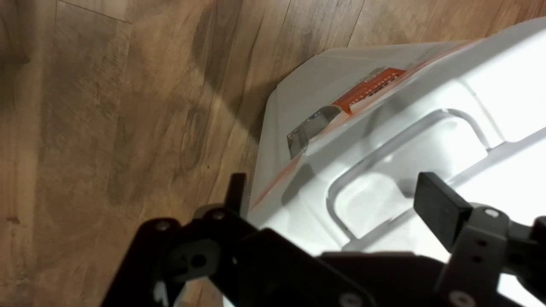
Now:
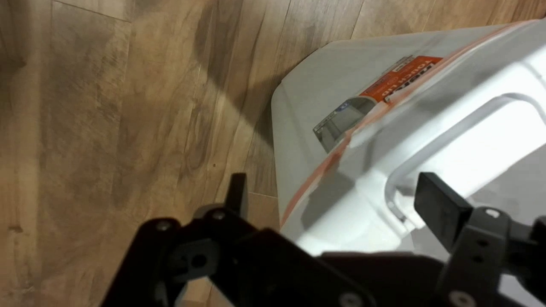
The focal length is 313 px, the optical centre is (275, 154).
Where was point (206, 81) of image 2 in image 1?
[203, 83]
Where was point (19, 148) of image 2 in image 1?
[20, 141]
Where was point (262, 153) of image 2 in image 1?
[256, 157]
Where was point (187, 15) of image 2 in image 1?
[186, 19]
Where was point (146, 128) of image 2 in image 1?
[142, 127]
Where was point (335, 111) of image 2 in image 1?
[308, 119]
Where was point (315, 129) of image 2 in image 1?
[288, 136]
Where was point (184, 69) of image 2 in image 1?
[181, 71]
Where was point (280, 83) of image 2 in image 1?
[275, 88]
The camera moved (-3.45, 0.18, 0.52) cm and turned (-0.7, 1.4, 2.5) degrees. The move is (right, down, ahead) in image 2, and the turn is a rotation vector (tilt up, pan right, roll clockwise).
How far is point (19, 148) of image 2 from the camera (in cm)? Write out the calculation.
In image 1: (20, 141)
Lens distortion: small
With the camera's turn undone = (20, 141) rotated by (0.7, -1.4, -2.5) degrees = (6, 148)
Shift in x = 6 - 19 = -13 px
Pixels from centre = 6 - 275 = -269 px
Depth = (focal length · move right - pixels from centre · move ahead) / shift = (313 · (-3.45) - (-269) · 0.52) / (-13) = (-1079.85 - (-139.88)) / (-13) = -939.97 / (-13) = 72.3 cm
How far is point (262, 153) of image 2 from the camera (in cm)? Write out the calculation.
In image 1: (256, 157)
Lens distortion: small
With the camera's turn undone = (256, 157) rotated by (0.7, -1.4, -2.5) degrees = (248, 154)
Shift in x = 248 - 262 = -14 px
Pixels from centre = 248 - 275 = -27 px
Depth = (focal length · move right - pixels from centre · move ahead) / shift = (313 · (-3.45) - (-27) · 0.52) / (-14) = (-1079.85 - (-14.04)) / (-14) = -1065.81 / (-14) = 76.1 cm
